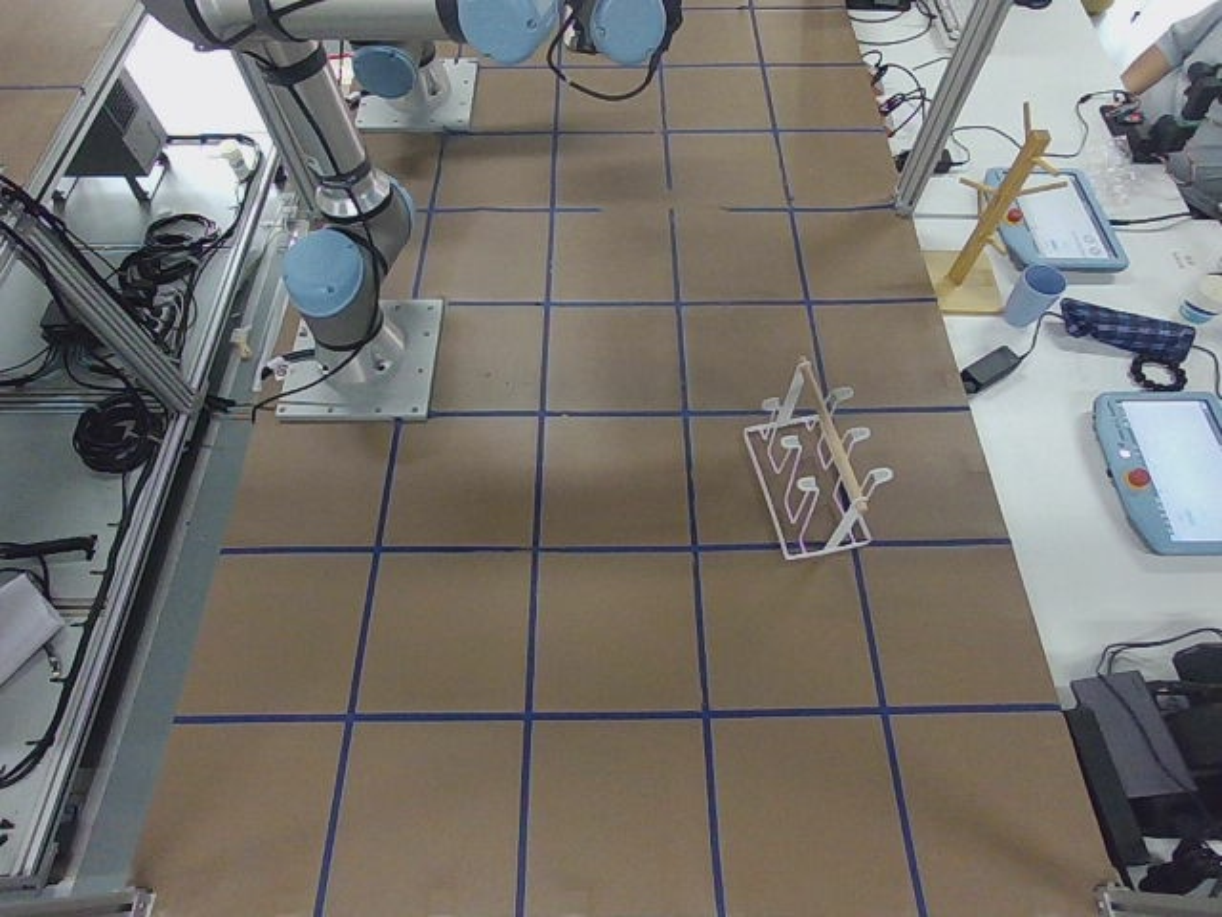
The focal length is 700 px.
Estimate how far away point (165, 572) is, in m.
1.89
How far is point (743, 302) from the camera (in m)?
1.30
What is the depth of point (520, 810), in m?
0.89
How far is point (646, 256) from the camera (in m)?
1.35
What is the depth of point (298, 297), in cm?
102.7
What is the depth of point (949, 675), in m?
0.96
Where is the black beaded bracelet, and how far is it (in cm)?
(1180, 379), 129.3 cm
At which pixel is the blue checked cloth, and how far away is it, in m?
(1116, 327), 1.306 m
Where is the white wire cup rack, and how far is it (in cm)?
(804, 459), 113.6 cm
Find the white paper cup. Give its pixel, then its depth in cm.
(1205, 304), 130.7 cm
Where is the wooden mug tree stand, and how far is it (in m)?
(974, 277), 1.402 m
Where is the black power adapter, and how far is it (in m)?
(1001, 362), 1.300 m
